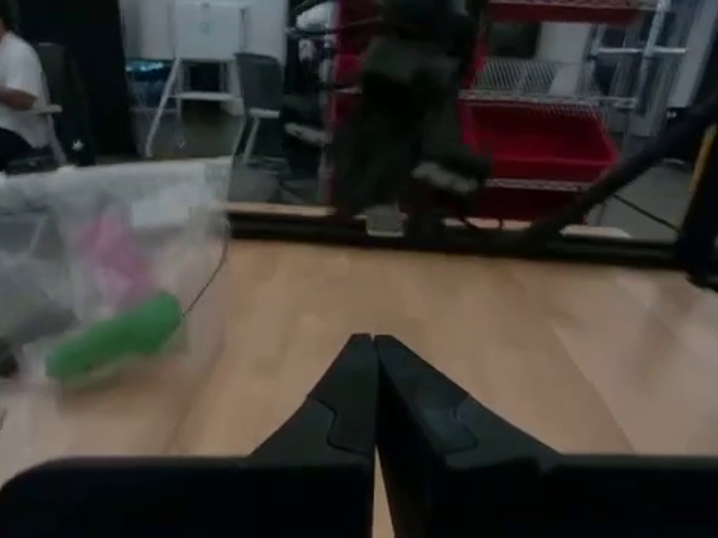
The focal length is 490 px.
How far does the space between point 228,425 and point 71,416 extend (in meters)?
0.12

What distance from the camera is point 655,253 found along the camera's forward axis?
703 millimetres

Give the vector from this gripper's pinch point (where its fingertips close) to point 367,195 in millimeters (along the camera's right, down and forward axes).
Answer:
(3, -80, 288)

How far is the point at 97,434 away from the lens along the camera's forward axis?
1.066 ft

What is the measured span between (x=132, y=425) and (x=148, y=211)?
0.16 metres

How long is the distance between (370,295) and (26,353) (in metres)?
0.34

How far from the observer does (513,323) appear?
1.705 feet

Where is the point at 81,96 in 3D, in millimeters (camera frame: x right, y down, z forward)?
(-1655, -1030, 2776)

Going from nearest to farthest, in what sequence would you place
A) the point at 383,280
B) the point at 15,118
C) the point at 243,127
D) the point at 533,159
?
the point at 383,280 → the point at 533,159 → the point at 15,118 → the point at 243,127

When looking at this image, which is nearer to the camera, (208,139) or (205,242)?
(205,242)

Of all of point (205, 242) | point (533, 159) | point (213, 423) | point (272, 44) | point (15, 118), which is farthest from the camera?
point (272, 44)

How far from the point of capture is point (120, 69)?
3.91 meters

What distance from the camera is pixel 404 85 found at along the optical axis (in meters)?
0.36

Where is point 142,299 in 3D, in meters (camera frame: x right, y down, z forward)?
(-0.177, 0.025, 0.386)

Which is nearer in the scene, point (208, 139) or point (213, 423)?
point (213, 423)

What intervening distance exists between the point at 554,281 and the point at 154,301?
485mm

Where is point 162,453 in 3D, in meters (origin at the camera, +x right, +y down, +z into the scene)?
(-0.138, 0.130, 0.329)

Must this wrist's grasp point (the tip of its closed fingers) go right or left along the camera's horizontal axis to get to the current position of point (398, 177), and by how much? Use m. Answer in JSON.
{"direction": "right", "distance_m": 0.028}

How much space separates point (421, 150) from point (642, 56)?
202.5 centimetres

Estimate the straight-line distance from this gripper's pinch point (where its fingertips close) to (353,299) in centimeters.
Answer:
43.4

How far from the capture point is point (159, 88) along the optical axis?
4.62 meters

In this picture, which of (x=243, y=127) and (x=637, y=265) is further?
(x=243, y=127)

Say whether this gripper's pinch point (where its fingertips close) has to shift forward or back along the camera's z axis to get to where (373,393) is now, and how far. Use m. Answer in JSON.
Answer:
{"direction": "back", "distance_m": 0.035}

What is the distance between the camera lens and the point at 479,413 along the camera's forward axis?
70 mm

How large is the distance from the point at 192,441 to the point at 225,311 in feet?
0.61

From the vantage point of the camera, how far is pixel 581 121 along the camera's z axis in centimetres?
208.6

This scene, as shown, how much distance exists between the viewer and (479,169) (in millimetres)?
382
